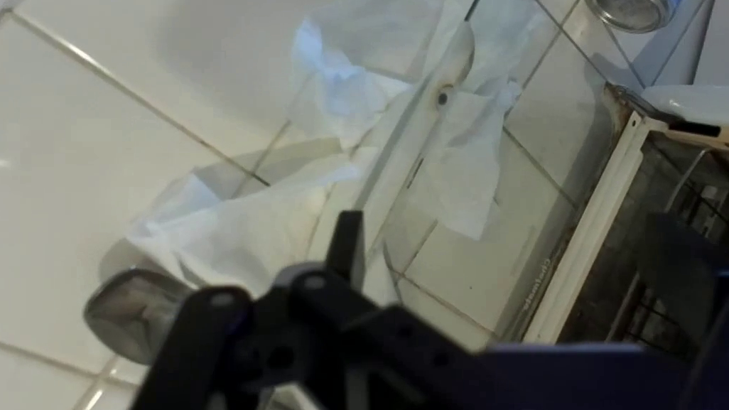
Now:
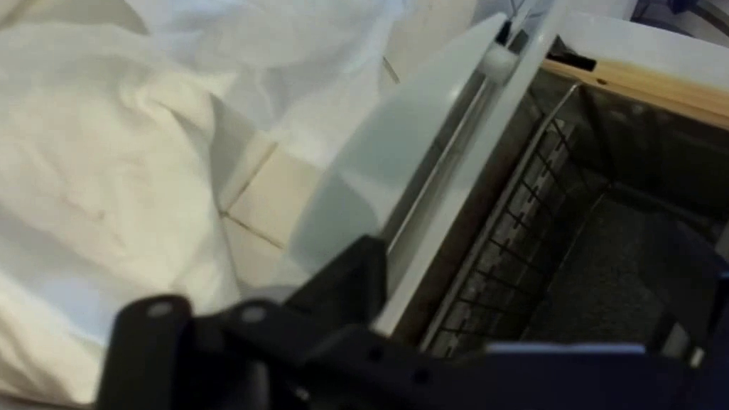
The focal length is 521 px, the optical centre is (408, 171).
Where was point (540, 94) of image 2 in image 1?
[680, 164]
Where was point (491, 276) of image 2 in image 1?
[658, 347]
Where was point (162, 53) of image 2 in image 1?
[355, 159]
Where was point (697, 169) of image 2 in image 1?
out of view
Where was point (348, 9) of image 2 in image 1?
[481, 114]
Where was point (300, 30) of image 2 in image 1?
[444, 133]
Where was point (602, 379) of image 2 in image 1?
on the gripper
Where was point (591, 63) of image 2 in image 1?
[716, 129]
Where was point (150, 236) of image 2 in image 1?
hidden
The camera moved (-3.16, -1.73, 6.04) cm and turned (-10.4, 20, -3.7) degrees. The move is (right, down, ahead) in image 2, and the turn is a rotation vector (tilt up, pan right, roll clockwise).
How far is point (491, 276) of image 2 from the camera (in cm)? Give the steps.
In image 1: (658, 347)
Lens distortion: small
With the camera's turn undone = (658, 347) rotated by (10.4, -20, 3.7) degrees = (446, 243)
Disparity in x = 446 - 491 = -45 px
Pixels from centre = 446 - 408 = 38 px
Depth = (focal length * move right - pixels from centre * move ahead) / disparity = (521 * (-3.16) - 38 * 6.04) / (-45) = (-1646.36 - 229.52) / (-45) = -1875.88 / (-45) = 41.7 cm
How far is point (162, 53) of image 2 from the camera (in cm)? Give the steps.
In image 1: (355, 159)
Lens distortion: small
With the camera's turn undone = (355, 159) rotated by (10.4, -20, 3.7) degrees = (156, 45)
Disparity in y = 45 - 53 = -8 px, too small to triangulate
Estimated depth ≈ 17.7 cm
